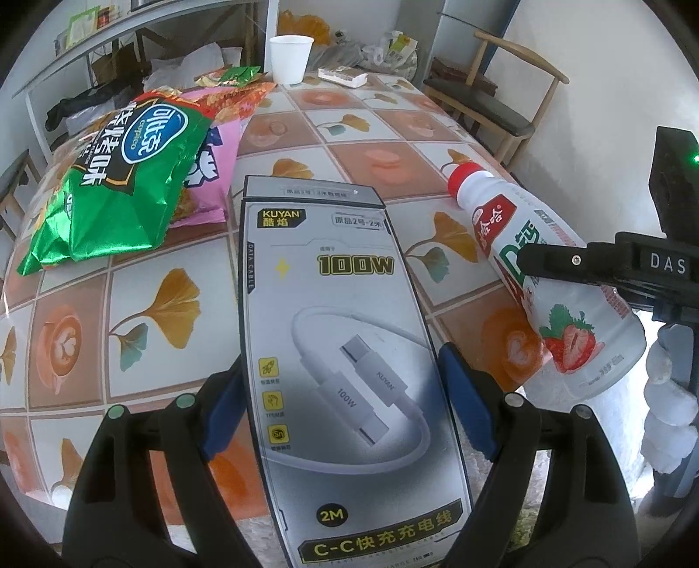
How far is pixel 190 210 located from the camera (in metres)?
0.142

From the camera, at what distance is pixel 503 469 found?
0.044 meters

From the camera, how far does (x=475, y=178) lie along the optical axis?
0.185 metres

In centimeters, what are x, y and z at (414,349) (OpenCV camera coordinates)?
(2.6, 2.9, 10.6)

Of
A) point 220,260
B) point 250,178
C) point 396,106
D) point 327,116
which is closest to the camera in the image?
point 250,178

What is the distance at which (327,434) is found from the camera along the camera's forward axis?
0.266 ft

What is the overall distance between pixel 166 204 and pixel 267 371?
108mm

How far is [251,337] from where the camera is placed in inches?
3.66

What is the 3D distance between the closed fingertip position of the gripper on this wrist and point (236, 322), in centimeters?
6.3

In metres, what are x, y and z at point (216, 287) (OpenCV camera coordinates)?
(-0.079, 0.005, 0.143)

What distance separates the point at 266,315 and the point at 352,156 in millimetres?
193

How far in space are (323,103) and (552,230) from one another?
0.322 metres

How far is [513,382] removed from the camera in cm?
13.5

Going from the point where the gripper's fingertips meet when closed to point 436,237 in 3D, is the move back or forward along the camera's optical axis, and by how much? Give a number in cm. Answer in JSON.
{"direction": "forward", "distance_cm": 6.2}

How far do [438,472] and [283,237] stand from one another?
118mm

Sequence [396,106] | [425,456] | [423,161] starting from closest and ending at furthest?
[425,456] < [423,161] < [396,106]

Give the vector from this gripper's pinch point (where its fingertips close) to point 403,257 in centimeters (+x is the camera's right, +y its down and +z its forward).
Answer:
(2.6, -4.5, 0.1)

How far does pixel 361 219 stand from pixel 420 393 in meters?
0.088

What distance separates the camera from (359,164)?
9.06 inches

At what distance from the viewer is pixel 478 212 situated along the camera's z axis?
17.6cm

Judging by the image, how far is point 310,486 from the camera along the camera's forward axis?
0.226 ft

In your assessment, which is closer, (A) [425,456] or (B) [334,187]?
(A) [425,456]

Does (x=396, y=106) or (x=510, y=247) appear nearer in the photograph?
(x=510, y=247)

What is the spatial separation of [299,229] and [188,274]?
0.083m

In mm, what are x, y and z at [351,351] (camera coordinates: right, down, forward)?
(0, 28, 99)

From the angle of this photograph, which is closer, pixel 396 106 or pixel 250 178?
pixel 250 178

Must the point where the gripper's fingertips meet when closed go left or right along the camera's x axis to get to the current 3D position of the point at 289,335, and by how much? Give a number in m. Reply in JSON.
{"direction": "left", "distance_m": 0.023}
